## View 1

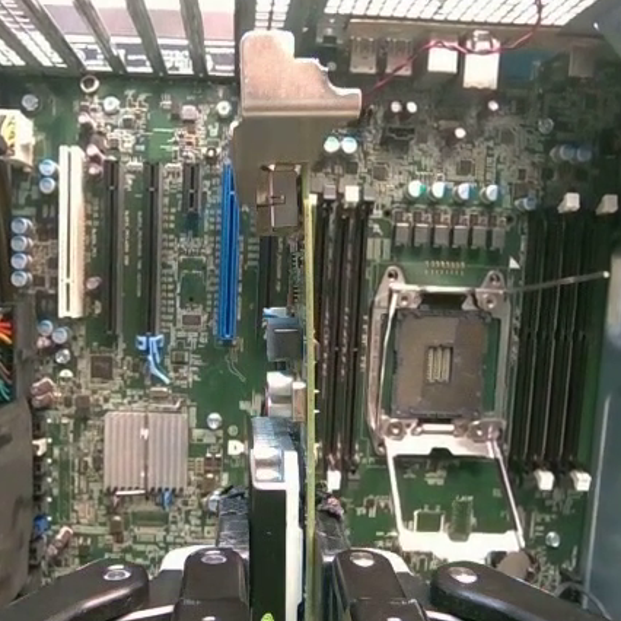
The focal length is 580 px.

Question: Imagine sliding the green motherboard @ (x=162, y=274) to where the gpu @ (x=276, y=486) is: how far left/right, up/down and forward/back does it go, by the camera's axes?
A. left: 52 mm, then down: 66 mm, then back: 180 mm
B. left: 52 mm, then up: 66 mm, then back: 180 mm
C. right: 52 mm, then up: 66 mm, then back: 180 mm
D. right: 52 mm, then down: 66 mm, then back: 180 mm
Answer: D

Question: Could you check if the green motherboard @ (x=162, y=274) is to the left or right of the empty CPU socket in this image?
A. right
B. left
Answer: B

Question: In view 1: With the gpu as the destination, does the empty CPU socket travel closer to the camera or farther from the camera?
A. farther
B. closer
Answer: B

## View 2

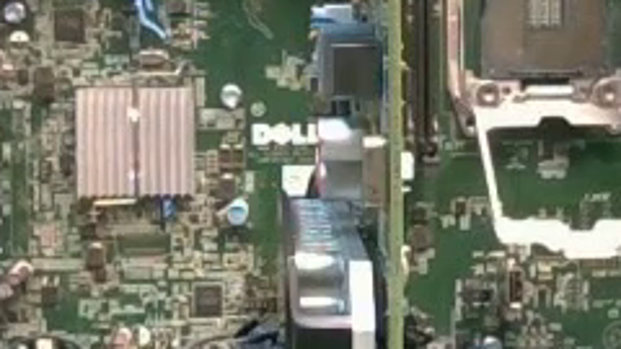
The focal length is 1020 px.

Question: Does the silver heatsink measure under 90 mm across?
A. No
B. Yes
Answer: B

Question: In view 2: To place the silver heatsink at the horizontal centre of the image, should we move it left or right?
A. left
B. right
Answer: B

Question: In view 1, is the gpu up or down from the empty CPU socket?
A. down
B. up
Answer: A

